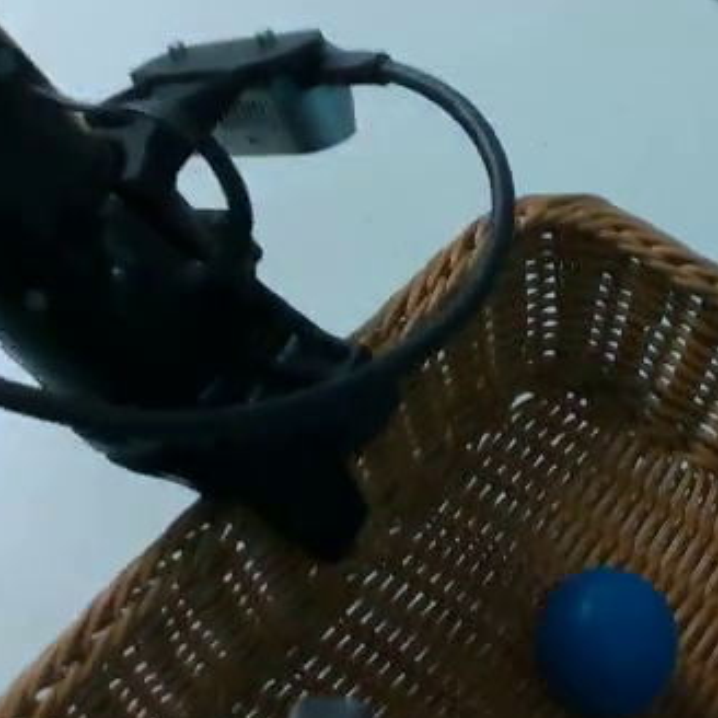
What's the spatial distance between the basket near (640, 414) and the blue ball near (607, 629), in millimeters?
Around 121 mm
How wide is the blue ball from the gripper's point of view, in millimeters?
Around 45 mm
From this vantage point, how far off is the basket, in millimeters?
Around 523 mm
